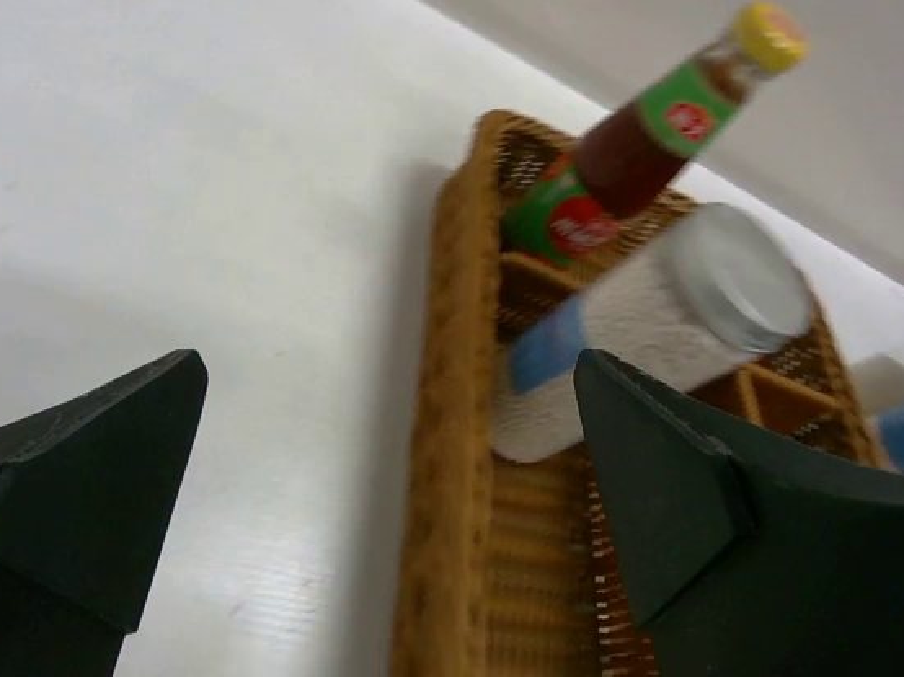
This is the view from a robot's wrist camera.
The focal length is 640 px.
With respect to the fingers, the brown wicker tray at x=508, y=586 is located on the right.
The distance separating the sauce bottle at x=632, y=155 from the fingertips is 21.6 cm.
